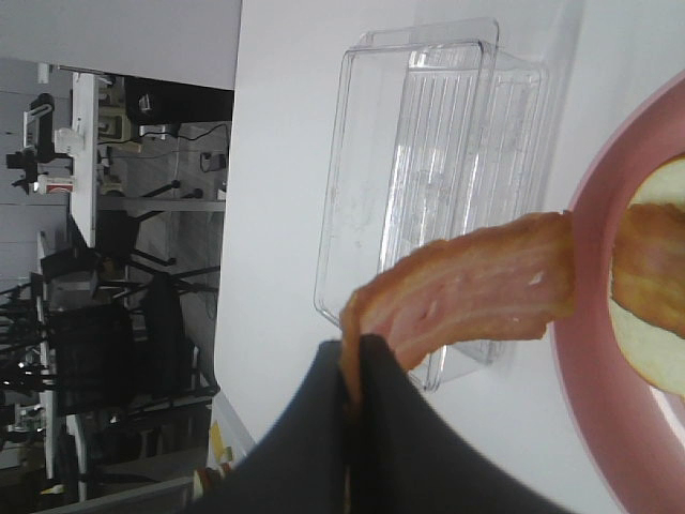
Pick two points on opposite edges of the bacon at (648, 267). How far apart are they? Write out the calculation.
Real span ≈ 4.6 cm
Endpoints: (648, 203), (648, 322)
Span in pixels = 322 − 203 = 119 px
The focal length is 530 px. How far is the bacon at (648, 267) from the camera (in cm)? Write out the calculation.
Depth = focal length × real span ÷ span in pixels = 530 × 4.6 ÷ 119 = 20.5 cm
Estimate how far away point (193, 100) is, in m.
1.380
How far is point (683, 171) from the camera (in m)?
0.202
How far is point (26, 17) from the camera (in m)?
0.523
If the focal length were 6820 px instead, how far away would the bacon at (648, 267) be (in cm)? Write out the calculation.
Depth = focal length × real span ÷ span in pixels = 6820 × 4.6 ÷ 119 = 263.6 cm
